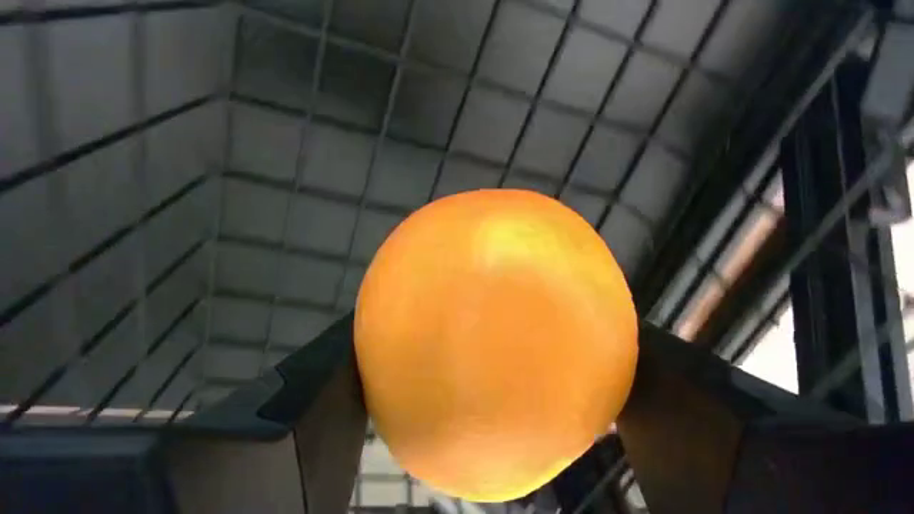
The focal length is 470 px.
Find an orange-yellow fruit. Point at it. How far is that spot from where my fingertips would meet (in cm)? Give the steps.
Where the fingertips would meet: pixel (506, 337), depth ≈ 10.9 cm
Orange-yellow fruit: pixel (496, 323), depth ≈ 7.2 cm
Forward = object depth - fingertip depth = 7.2 - 10.9 = -3.7 cm
Right of the fingertips ≈ -0.5 cm
Down from the fingertips ≈ -0.8 cm
Distance = √(forward² + right² + down²) = √((-3.7)² + (-0.5)² + (-0.8)²) = 3.8 cm
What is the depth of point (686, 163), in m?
0.188
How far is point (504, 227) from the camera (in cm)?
7.4
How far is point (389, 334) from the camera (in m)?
0.075
